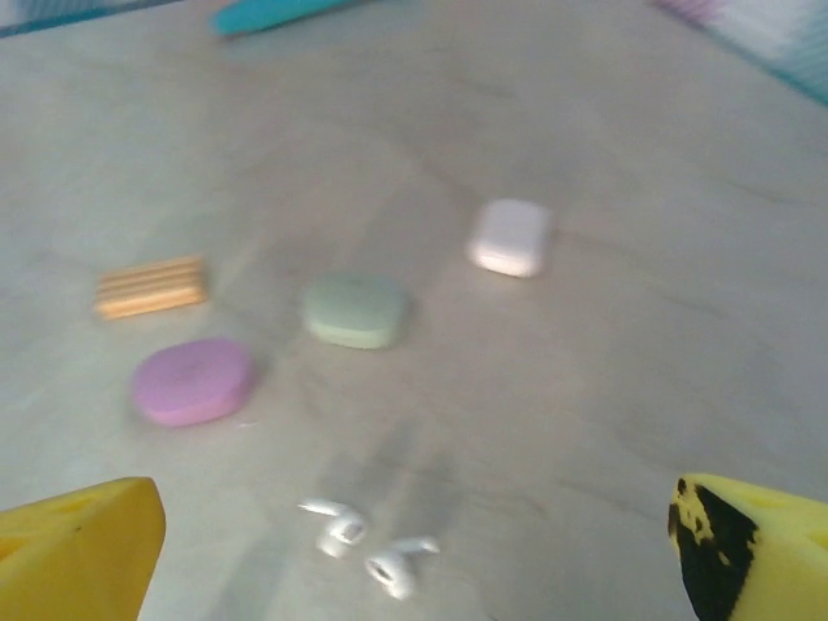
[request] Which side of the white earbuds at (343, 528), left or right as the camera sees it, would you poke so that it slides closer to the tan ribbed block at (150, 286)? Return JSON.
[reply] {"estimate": "right"}
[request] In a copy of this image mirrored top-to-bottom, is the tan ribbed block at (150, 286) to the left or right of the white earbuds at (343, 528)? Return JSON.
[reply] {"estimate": "left"}
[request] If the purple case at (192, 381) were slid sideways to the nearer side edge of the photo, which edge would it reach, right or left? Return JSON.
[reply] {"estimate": "left"}
